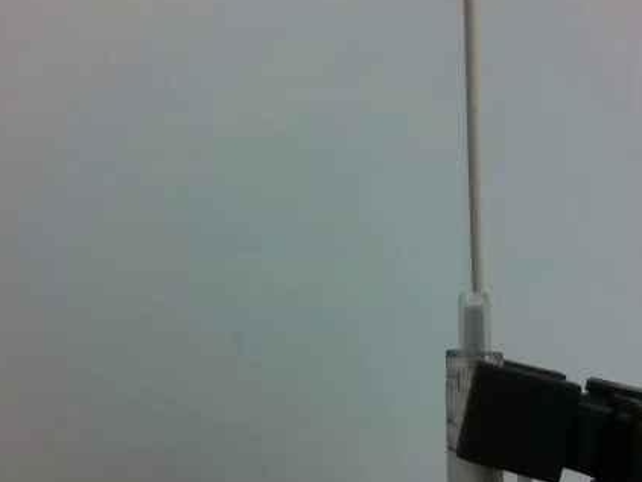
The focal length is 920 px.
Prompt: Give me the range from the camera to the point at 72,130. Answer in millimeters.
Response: The camera is 403mm from the point at 72,130.

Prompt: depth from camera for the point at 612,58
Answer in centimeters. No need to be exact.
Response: Approximately 58cm.

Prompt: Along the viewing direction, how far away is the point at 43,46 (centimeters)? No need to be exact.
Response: 40cm.

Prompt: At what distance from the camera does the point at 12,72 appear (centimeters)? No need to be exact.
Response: Somewhere near 40cm.

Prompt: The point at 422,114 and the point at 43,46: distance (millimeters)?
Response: Around 197mm.

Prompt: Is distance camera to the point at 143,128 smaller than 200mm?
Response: No

